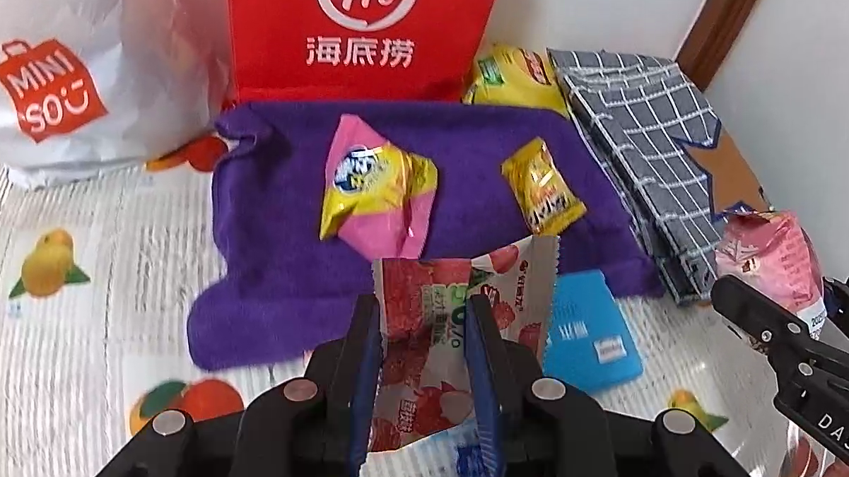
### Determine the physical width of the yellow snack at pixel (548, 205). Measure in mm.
It's about 45 mm across.

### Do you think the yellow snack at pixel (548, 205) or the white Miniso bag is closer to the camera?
The white Miniso bag sits closer.

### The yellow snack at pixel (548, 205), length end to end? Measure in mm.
Maybe 83 mm.

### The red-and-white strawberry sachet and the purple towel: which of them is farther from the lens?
The farther one is the purple towel.

